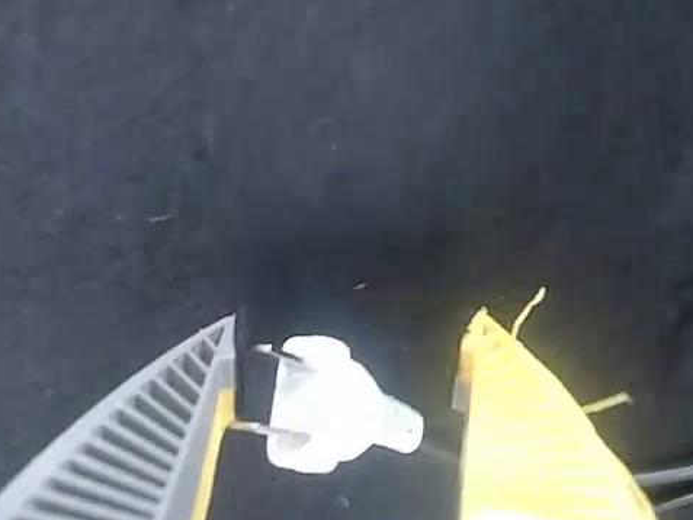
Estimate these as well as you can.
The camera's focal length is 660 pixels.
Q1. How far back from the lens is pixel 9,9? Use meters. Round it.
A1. Close to 0.11m.

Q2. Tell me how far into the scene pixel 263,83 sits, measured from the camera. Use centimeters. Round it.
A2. The camera is 12cm from pixel 263,83.

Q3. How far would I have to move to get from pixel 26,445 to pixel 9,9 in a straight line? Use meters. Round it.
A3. Somewhere around 0.10m.

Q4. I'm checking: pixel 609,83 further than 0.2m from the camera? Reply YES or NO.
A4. NO

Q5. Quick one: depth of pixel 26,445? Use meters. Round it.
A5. Around 0.16m.

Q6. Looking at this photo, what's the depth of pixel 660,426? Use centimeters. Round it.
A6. 16cm.

